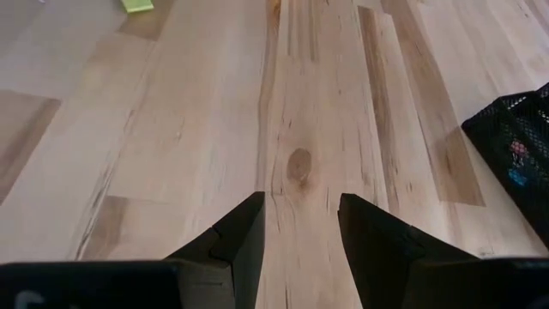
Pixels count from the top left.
| point (x=285, y=231) camera range (mm) | 166 |
| straight-line distance point (x=516, y=185) to point (x=424, y=113) (mm) | 92 |
| distance camera to point (x=304, y=154) (mm) | 197 |
